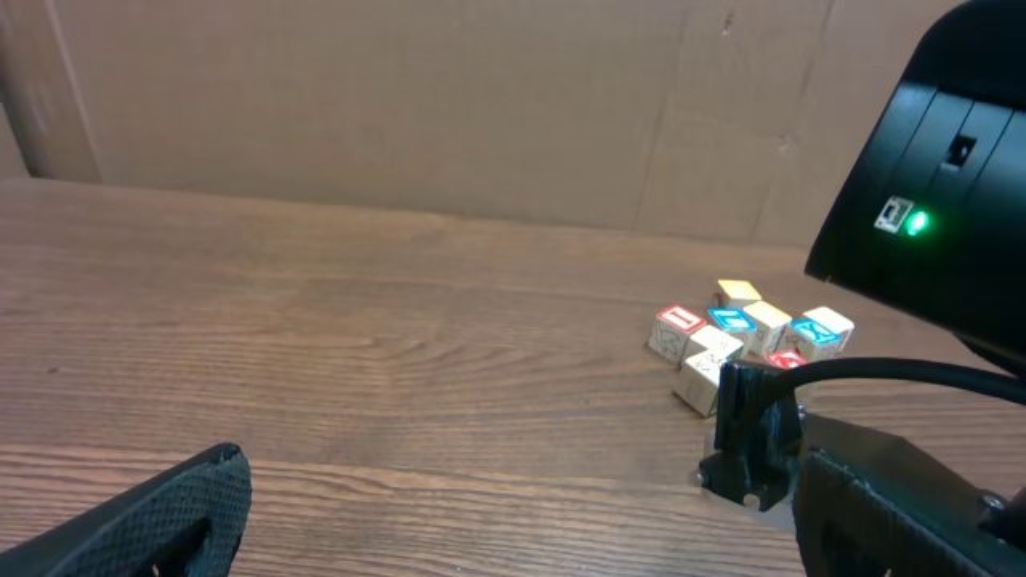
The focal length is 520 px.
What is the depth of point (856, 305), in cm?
52.0
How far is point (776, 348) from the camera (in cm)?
42.8
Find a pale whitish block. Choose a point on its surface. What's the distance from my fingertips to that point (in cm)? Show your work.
Where the fingertips would meet: pixel (510, 474), depth ≈ 9.5 cm
Pale whitish block: pixel (696, 387), depth ≈ 35.8 cm
Ahead = object depth − fingertip depth = 35.8 − 9.5 = 26.3 cm
Right of the fingertips ≈ 12.6 cm
Down from the fingertips ≈ 3.3 cm
Straight-line distance = √(ahead² + right² + down²) = √(26.3² + 12.6² + 3.3²) = 29.3 cm
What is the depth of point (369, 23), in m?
0.532
